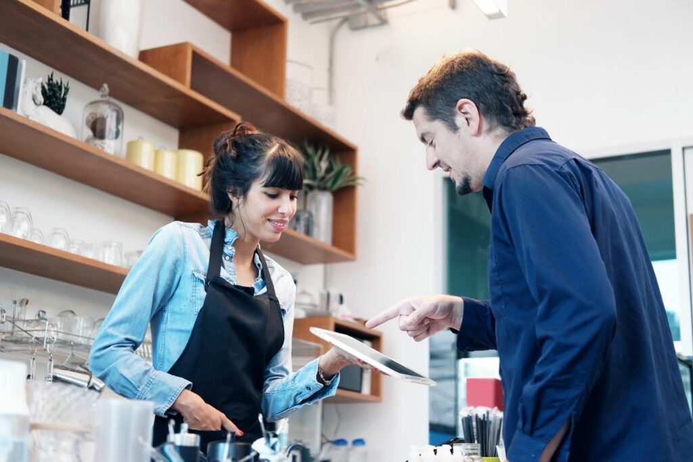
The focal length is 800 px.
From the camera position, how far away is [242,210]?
2.16m

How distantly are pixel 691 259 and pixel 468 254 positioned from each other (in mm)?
1199

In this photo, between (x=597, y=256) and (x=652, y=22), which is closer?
(x=597, y=256)

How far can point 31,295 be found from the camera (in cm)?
299

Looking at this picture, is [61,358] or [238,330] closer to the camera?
[238,330]

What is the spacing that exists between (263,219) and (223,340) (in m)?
0.37

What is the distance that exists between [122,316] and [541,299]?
1.01 meters

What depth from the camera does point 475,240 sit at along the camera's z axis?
4668 millimetres

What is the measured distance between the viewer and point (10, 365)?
113 cm

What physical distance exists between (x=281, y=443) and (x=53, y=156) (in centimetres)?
209

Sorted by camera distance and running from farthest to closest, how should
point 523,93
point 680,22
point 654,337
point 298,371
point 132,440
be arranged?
1. point 680,22
2. point 298,371
3. point 523,93
4. point 654,337
5. point 132,440

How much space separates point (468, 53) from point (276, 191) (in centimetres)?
71

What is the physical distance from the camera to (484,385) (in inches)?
142

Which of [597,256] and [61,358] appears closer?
[597,256]

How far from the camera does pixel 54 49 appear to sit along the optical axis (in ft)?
10.0

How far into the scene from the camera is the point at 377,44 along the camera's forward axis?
5.11 metres

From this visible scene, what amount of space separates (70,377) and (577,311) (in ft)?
3.62

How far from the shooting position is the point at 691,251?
158 inches

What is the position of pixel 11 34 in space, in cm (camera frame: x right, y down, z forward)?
(-123, -72, 295)

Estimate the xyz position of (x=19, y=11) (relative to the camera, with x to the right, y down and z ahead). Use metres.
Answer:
(-1.14, -0.77, 2.80)

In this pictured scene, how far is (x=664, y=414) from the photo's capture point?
129cm

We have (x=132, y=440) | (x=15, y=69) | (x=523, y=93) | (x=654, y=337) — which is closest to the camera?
(x=132, y=440)

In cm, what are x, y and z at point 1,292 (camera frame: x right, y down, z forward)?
(-123, 22, 286)
